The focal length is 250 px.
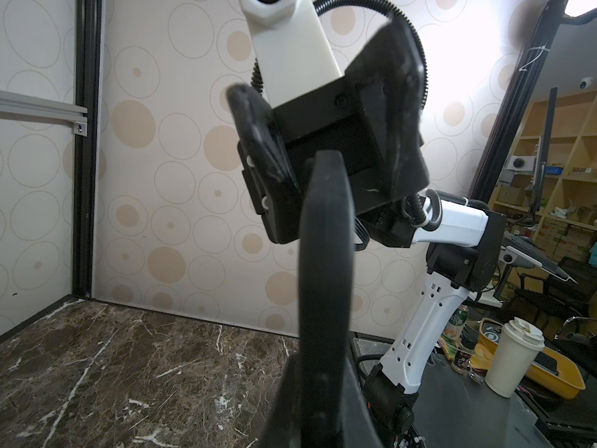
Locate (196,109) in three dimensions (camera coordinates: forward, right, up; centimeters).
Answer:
(63.9, -25.0, 26.5)

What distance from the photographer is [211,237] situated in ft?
2.359

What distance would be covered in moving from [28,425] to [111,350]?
153 mm

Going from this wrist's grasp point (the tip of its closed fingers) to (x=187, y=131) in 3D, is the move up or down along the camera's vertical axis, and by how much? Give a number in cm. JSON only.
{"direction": "up", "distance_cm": 26.9}

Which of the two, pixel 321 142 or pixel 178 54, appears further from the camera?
pixel 178 54

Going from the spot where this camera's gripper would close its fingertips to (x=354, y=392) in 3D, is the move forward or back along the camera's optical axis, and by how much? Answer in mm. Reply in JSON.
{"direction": "back", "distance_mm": 23}

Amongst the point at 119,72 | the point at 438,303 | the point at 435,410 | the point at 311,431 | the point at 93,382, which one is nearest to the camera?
the point at 311,431

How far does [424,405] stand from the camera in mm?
586

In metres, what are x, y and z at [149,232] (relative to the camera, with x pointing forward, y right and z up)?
(0.716, -0.405, -0.022)

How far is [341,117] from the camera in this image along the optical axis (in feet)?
0.443

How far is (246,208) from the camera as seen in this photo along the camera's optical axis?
699mm

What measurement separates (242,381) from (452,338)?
71.7cm

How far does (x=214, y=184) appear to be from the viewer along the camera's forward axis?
0.684 metres

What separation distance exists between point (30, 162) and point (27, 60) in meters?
0.180

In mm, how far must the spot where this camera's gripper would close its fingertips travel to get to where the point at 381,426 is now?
458

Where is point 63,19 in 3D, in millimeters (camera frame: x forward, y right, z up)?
(550, -480, 393)

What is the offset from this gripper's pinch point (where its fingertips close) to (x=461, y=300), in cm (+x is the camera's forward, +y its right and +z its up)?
(30.0, 26.4, -6.6)

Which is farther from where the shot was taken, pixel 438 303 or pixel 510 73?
pixel 510 73

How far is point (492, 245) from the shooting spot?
1.182ft

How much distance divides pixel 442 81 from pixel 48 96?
2.913 feet

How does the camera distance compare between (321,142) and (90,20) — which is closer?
(321,142)

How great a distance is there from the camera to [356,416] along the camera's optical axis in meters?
0.064

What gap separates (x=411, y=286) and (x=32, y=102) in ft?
3.179

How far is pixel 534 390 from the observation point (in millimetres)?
923

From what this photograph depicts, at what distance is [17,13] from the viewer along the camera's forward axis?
47.2 centimetres

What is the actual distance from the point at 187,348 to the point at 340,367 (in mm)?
655

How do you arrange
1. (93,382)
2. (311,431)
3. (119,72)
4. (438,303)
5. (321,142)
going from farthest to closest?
(119,72), (93,382), (438,303), (321,142), (311,431)
